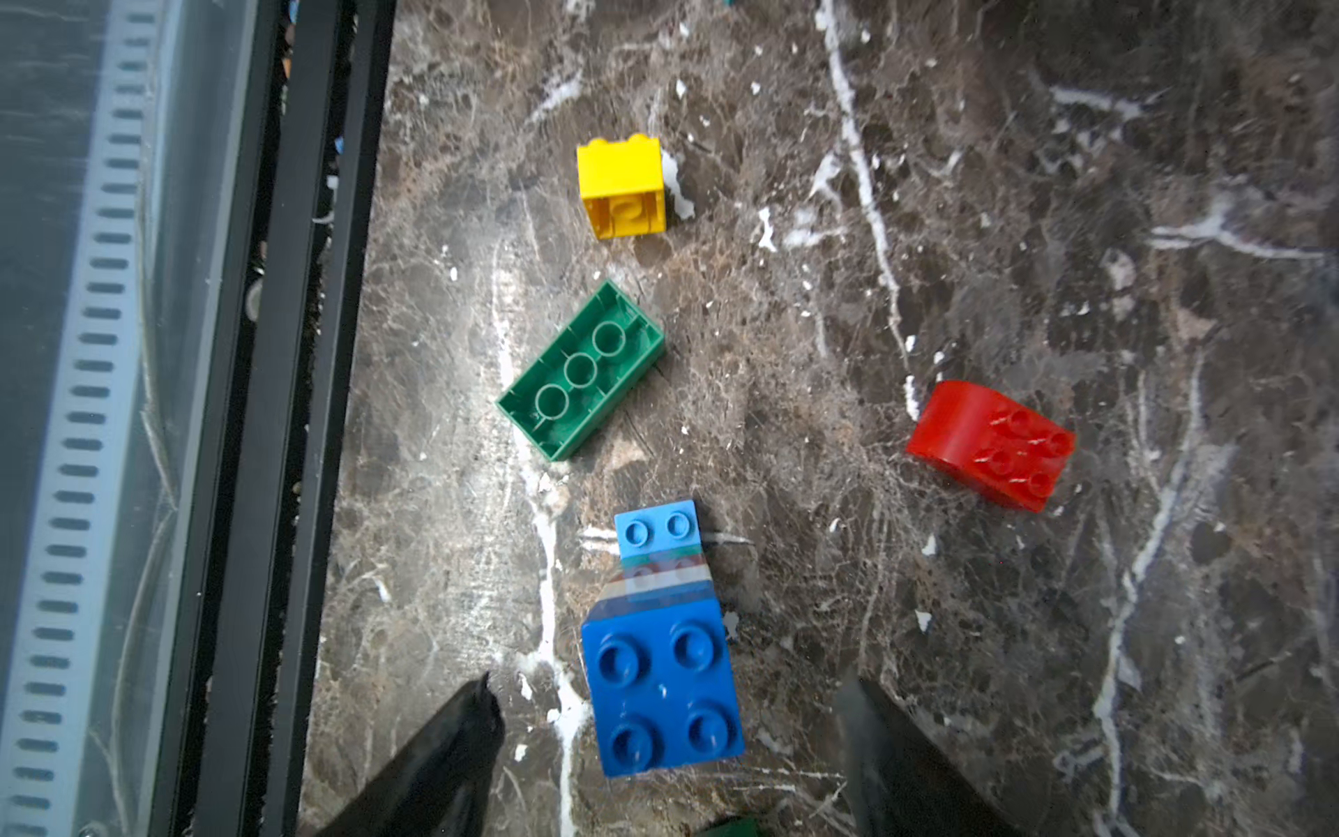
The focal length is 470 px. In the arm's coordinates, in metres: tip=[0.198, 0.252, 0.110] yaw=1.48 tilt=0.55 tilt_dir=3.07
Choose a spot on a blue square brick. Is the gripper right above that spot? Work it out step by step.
Blue square brick: pixel (664, 695)
Where the gripper would land: (666, 683)
Gap right in the picture ≈ -0.001 m
Gap up in the picture ≈ -0.003 m
Picture right, in the arm's axes = (cos(yaw), sin(yaw)) = (cos(1.48), sin(1.48)) = (0.091, 0.996)
Picture up, in the arm's axes = (-sin(yaw), cos(yaw)) = (-0.996, 0.091)
Move = gap right · picture right + gap up · picture up = -0.001 · (0.091, 0.996) + (-0.003) · (-0.996, 0.091) = (0.003, -0.001) m
New position = tip + move = (0.198, 0.252) + (0.003, -0.001) = (0.201, 0.251) m
Distance to move = √(0.003² + (-0.001)²) = 0.003 m
Lined up (within 0.02 m)? 0.003 < 0.02, so yes
